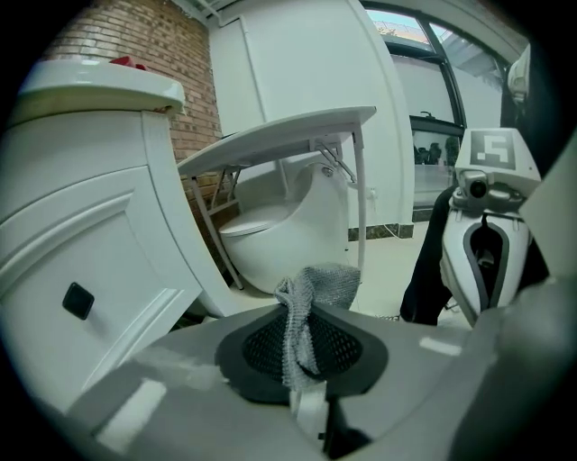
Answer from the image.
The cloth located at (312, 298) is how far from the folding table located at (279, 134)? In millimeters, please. roughly 475 mm
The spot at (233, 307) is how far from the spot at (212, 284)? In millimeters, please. roughly 82 mm
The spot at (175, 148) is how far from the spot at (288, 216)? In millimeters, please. roughly 759 mm
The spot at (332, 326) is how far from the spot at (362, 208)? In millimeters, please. roughly 524 mm
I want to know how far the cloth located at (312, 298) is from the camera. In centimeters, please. roughly 10.7 cm
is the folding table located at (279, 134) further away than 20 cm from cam yes
